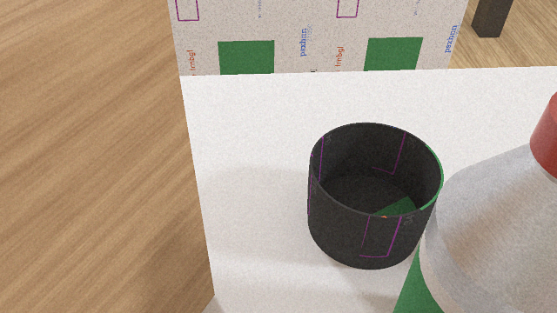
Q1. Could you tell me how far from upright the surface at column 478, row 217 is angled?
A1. 32 deg.

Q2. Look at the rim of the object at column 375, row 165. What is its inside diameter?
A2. 2.7 inches.

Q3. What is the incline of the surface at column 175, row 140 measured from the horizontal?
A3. 90 deg.

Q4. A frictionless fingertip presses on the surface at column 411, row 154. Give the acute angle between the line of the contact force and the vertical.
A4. 89 deg.

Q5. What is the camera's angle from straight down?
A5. 46 deg.

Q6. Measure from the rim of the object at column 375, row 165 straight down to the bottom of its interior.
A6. 1.7 inches.

